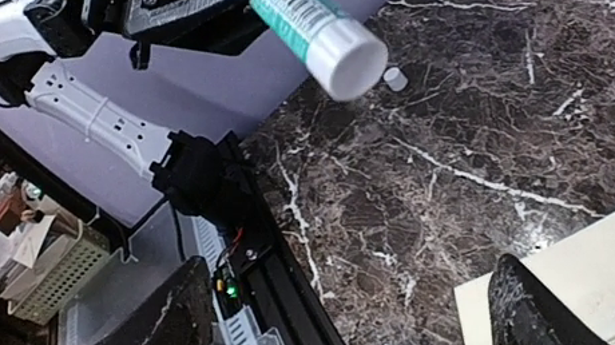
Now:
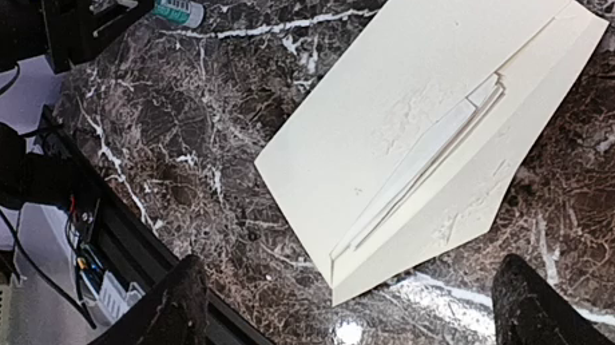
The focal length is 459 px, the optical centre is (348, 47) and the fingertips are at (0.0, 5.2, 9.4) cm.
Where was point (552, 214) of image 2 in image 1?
out of view
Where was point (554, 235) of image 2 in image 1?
out of view
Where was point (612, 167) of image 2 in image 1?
out of view
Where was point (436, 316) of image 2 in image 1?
out of view
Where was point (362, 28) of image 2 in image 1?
[587, 225]
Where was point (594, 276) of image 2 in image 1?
out of view
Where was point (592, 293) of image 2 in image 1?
out of view
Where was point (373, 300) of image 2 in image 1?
out of view
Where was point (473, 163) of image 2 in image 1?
out of view
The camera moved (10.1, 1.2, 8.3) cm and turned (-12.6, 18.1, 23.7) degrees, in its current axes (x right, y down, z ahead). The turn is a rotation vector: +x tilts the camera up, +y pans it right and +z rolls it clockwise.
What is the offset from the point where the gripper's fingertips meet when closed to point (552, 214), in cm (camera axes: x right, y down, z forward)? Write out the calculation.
Match in image 1: out of view, so can't triangulate
Depth by eye ≈ 20.0 cm
Right of the camera ≈ 10.0 cm
Down from the camera ≈ 8.2 cm
From the fingertips = (right, down, depth) - fingertips = (10.0, 8.2, 20.0) - (0.0, 5.2, 9.4) = (10.0, 3.0, 10.6) cm
Between the fingers? no
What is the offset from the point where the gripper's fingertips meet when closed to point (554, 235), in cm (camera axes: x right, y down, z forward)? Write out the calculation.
Match in image 1: out of view, so can't triangulate
Depth by eye ≈ 19.6 cm
Right of the camera ≈ 10.1 cm
Down from the camera ≈ 9.2 cm
From the fingertips = (right, down, depth) - fingertips = (10.1, 9.2, 19.6) - (0.0, 5.2, 9.4) = (10.1, 4.0, 10.2) cm
Between the fingers? no
